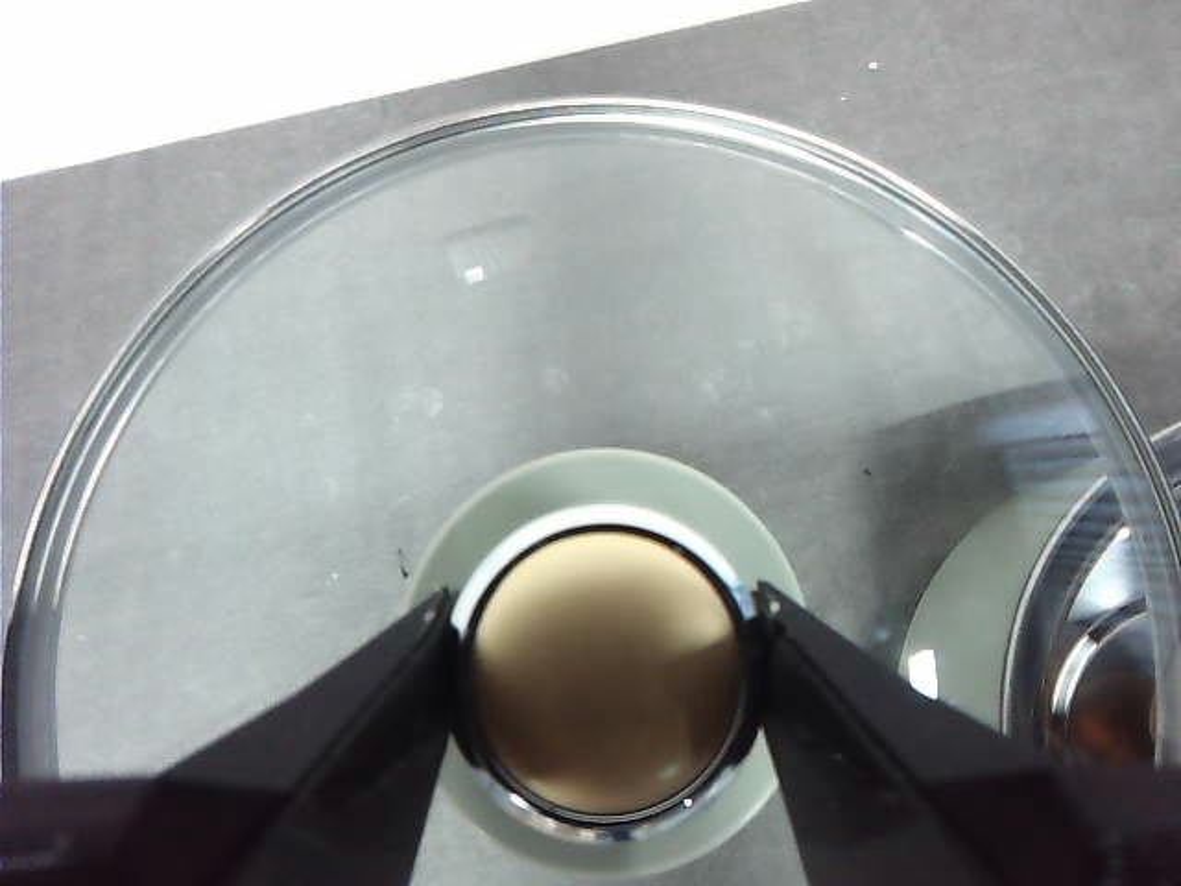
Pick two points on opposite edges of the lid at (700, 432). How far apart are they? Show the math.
Real size ≈ 21.0 cm
Opposite edges: (69, 440), (1137, 427)
Size in the image = √((1137 - 69)² + (440 - 427)²) = 1068 px
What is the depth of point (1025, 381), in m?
0.44
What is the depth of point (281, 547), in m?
0.44
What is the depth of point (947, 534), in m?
0.42
